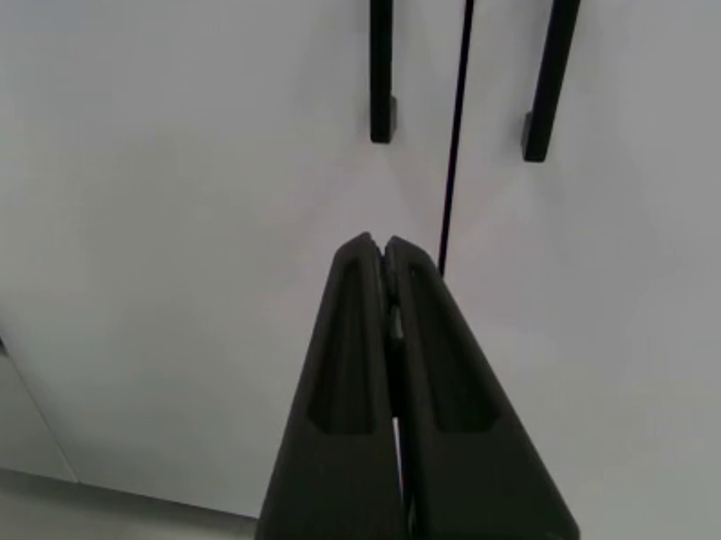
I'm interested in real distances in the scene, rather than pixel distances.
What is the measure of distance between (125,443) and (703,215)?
55.9 centimetres

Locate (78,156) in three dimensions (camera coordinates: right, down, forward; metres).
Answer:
(-0.188, -0.076, 0.386)

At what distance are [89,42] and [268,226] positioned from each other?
0.15 meters

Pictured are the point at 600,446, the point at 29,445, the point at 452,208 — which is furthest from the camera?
the point at 29,445

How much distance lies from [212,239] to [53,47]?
0.497 feet

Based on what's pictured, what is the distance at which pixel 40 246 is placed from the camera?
446mm

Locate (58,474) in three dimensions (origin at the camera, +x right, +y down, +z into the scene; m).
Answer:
(-0.360, 0.244, 0.687)

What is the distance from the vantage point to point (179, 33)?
1.051 ft

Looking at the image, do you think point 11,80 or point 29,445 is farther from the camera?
point 29,445

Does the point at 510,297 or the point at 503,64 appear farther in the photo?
the point at 510,297

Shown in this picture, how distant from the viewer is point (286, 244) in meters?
0.40

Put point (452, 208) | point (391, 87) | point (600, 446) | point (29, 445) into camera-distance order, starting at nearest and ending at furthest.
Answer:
point (391, 87) < point (452, 208) < point (600, 446) < point (29, 445)

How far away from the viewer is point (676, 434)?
0.46 metres

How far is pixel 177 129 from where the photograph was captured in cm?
36.0

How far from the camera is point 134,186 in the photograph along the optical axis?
1.289 feet

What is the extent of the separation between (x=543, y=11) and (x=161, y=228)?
0.28m

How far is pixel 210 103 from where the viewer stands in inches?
13.56

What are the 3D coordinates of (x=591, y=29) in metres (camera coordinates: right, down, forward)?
(0.112, -0.117, 0.289)

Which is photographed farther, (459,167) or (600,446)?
(600,446)

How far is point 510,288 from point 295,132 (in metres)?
0.17

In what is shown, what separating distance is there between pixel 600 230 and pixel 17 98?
0.37 m

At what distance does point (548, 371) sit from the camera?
17.19 inches

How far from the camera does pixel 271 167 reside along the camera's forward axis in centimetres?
36.5
